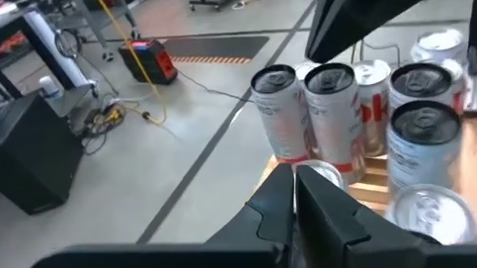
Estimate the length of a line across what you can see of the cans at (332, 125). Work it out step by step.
True size ≈ 5.3 cm
Opposite edges: (314, 130), (361, 119)
Apparent size = √((361 − 314)² + (130 − 119)²) = 48 px
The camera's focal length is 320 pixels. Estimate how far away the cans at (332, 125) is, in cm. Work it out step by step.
Depth = focal length × true size / apparent size = 320 × 5.3 / 48 = 35.3 cm
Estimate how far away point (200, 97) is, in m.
2.651
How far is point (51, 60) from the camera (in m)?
2.850
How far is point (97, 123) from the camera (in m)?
2.721
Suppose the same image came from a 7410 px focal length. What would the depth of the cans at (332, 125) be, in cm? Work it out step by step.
Depth = focal length × true size / apparent size = 7410 × 5.3 / 48 = 818.2 cm
